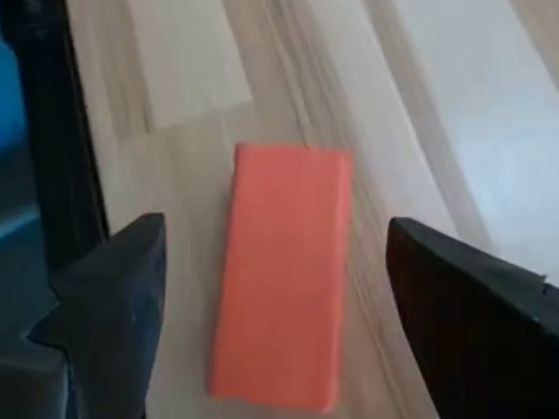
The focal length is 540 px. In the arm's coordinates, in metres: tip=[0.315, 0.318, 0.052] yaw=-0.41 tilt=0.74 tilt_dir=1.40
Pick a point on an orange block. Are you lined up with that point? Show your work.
Orange block: at (272, 247)
Going straight down, the gripper lands at: (294, 256)
Error right in the image ≈ -0.005 m
Error up in the image ≈ 0.002 m
Image right, in the arm's axes = (cos(yaw), sin(yaw)) = (cos(-0.41), sin(-0.41)) = (0.917, -0.399)
Image up, in the arm's axes = (-sin(yaw), cos(yaw)) = (0.399, 0.917)
Move = error right × image right + error up × image up = -0.005 × (0.917, -0.399) + 0.002 × (0.399, 0.917) = (-0.004, 0.004) m
Goal = tip + move = (0.315, 0.318) + (-0.004, 0.004) = (0.311, 0.322) m
Distance to move = √((-0.004)² + 0.004²) = 0.006 m
Lined up (within 0.02 m)? 0.006 < 0.02, so yes
